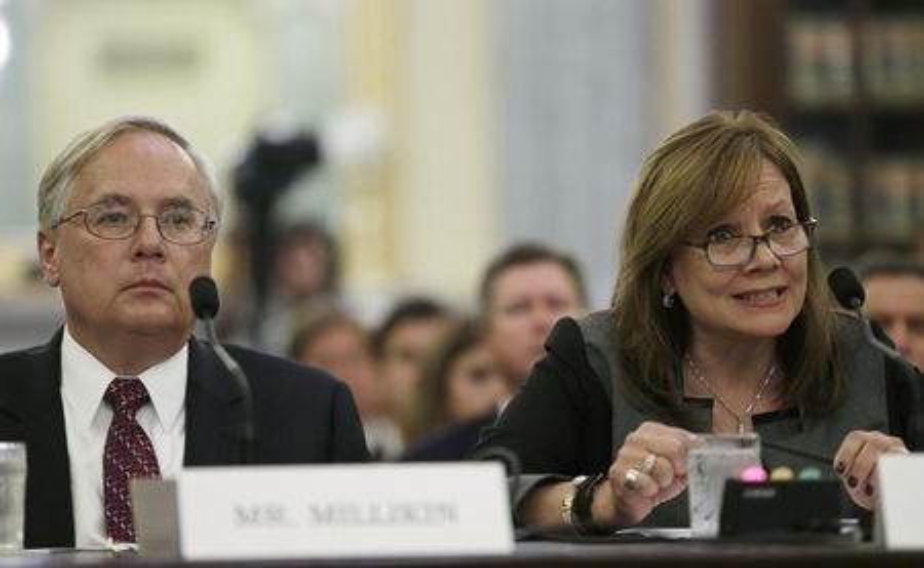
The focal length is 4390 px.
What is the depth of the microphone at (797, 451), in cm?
654.8
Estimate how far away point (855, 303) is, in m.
6.144
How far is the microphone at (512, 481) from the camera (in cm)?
627.7
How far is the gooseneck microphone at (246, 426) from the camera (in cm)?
595.0
